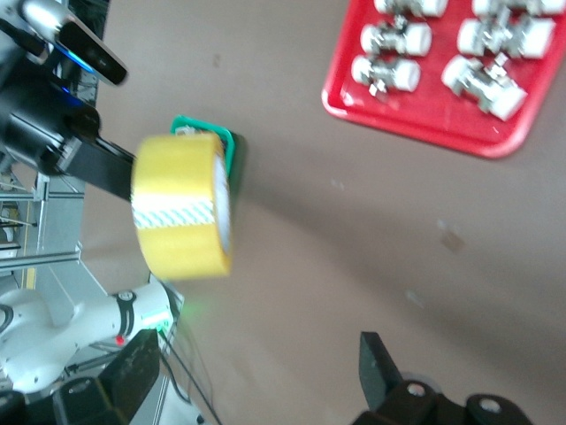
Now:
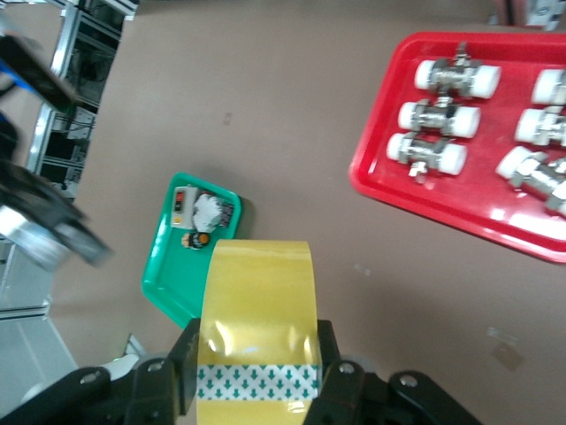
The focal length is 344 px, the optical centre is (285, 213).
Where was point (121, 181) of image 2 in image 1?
[129, 131]
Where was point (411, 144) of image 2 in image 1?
[371, 66]
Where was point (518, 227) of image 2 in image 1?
[460, 130]
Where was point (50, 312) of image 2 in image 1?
[82, 257]
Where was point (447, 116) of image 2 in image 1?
[401, 35]
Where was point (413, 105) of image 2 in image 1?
[373, 29]
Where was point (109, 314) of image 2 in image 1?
[131, 251]
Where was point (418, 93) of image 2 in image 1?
[378, 17]
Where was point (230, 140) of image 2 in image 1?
[220, 81]
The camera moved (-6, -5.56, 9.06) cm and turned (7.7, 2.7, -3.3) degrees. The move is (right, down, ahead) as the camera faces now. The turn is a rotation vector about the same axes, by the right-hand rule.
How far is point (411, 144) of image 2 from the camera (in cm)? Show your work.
Match in image 1: (371, 66)
Lens distortion: small
Corrected for the turn = (371, 66) rotated by (-7.7, -2.7, 3.3) degrees = (357, 124)
Disparity in x = 357 - 411 = -54 px
Pixels from centre = 357 - 285 = 72 px
Depth = (focal length · move right - pixels from centre · move ahead) / disparity = (344 · (-6) - 72 · 9.06) / (-54) = (-2064 - 652.32) / (-54) = -2716.32 / (-54) = 50.3 cm
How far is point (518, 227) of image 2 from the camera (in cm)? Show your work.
Match in image 1: (460, 130)
Lens distortion: small
Corrected for the turn = (460, 130) rotated by (-7.7, -2.7, 3.3) degrees = (440, 188)
Disparity in x = 440 - 518 = -78 px
Pixels from centre = 440 - 285 = 155 px
Depth = (focal length · move right - pixels from centre · move ahead) / disparity = (344 · (-6) - 155 · 9.06) / (-78) = (-2064 - 1404.3) / (-78) = -3468.3 / (-78) = 44.5 cm
